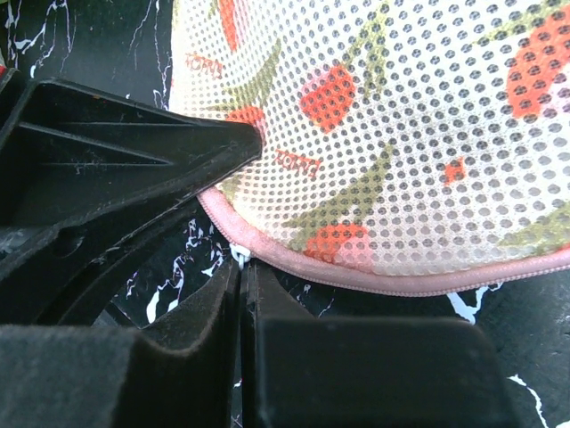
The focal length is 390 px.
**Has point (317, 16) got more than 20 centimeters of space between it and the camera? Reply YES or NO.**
NO

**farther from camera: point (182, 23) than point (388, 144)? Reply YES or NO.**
YES

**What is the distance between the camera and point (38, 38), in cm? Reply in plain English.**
Seen from the camera, point (38, 38) lies at a depth of 25.8 centimeters.

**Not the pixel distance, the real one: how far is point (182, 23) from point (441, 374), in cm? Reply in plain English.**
In the real scene, point (182, 23) and point (441, 374) are separated by 15.8 centimeters, point to point.

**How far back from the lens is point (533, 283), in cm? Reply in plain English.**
The range from the camera to point (533, 283) is 14.1 centimeters.

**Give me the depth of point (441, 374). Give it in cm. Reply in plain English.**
Point (441, 374) sits 3.1 centimeters from the camera.

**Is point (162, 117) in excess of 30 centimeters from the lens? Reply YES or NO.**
NO

